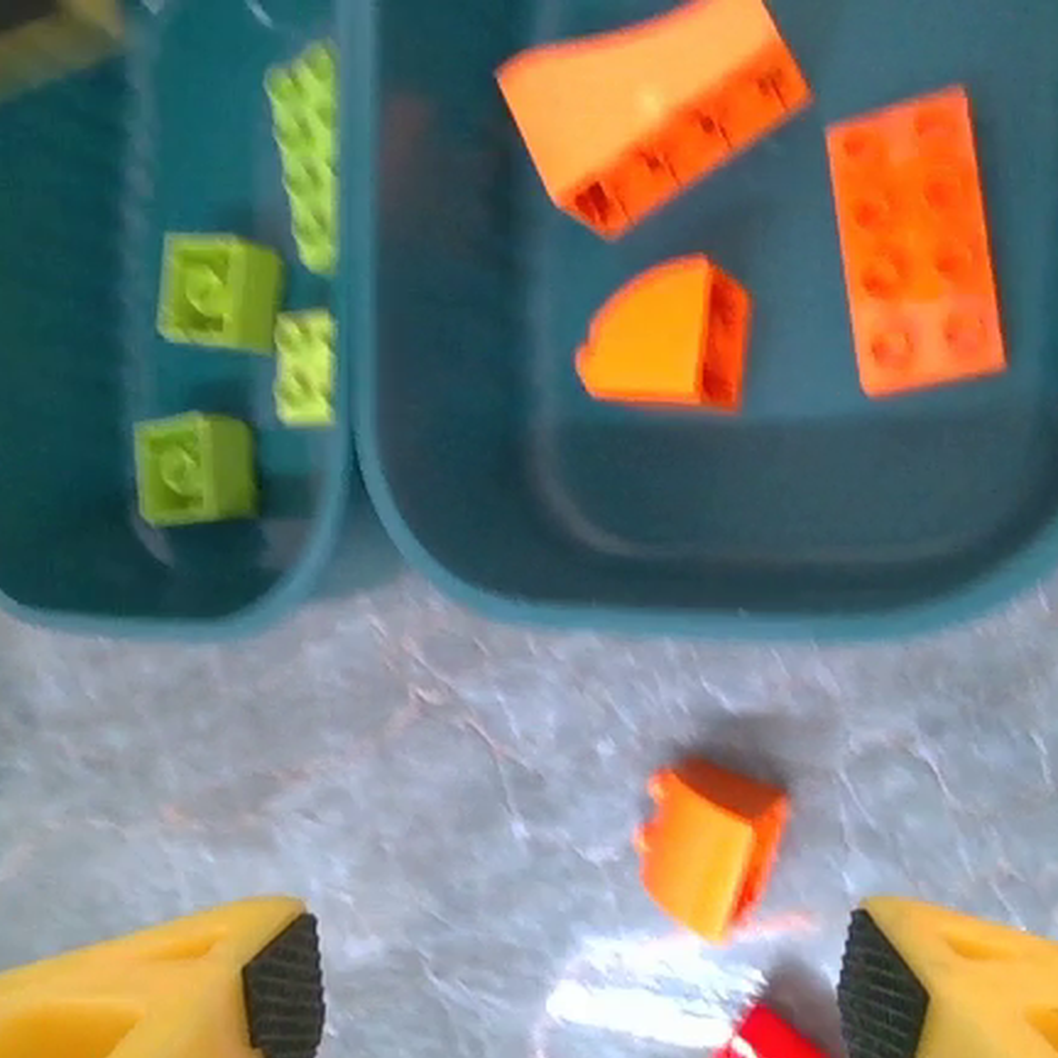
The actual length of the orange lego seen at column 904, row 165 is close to 6.5 cm.
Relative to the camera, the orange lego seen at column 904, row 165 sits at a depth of 22.0 cm.
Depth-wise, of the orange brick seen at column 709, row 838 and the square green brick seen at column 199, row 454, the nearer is the orange brick.
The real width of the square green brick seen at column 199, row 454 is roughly 3.8 cm.
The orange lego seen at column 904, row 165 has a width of 3.1 cm.
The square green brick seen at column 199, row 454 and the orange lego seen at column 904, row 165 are 22.7 cm apart.
